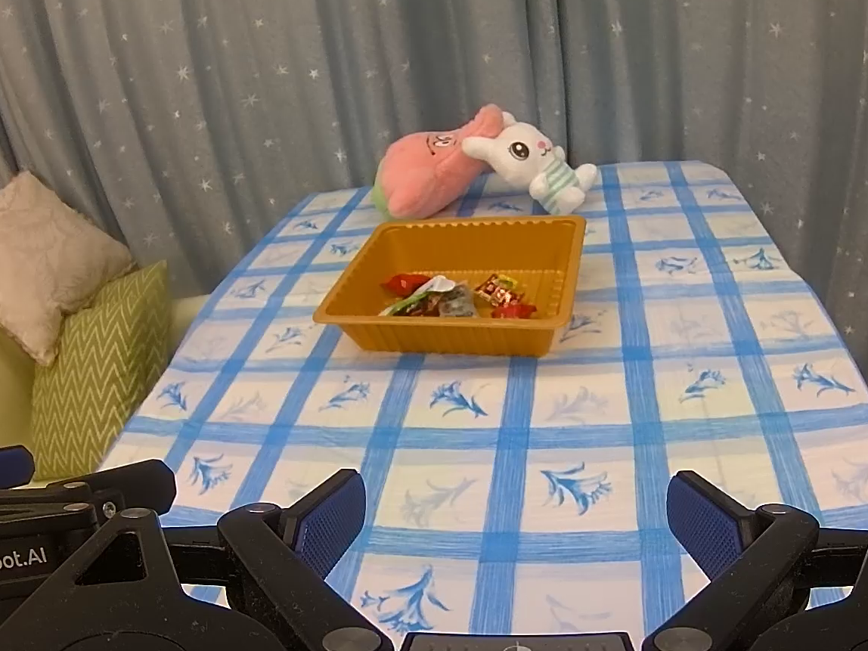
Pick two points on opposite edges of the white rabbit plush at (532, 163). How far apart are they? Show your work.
Actual span: about 15.7 cm
Edge pixels: (491, 137), (584, 197)
Apparent span = sqrt((584 - 491)^2 + (197 - 137)^2) = 111 px
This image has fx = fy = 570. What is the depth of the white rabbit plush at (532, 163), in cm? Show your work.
Distance = focal length * actual span / apparent span = 570 * 15.7 / 111 = 80.6 cm
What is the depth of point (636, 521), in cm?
40.2
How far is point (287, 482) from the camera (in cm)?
47.0
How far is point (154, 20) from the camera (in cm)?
83.6
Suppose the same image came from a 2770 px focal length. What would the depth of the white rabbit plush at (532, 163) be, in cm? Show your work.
Distance = focal length * actual span / apparent span = 2770 * 15.7 / 111 = 391.8 cm
